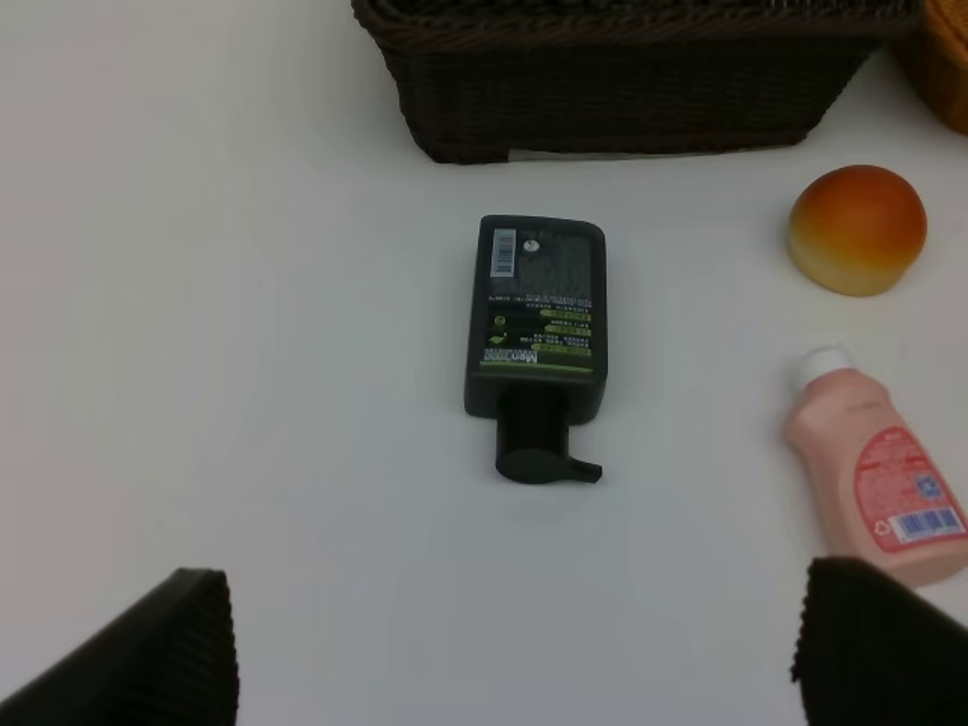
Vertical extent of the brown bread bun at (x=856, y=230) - 5 cm
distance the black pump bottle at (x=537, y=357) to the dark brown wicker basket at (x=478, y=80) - 16 cm
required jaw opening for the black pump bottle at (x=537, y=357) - 6 cm
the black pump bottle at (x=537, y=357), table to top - 4 cm
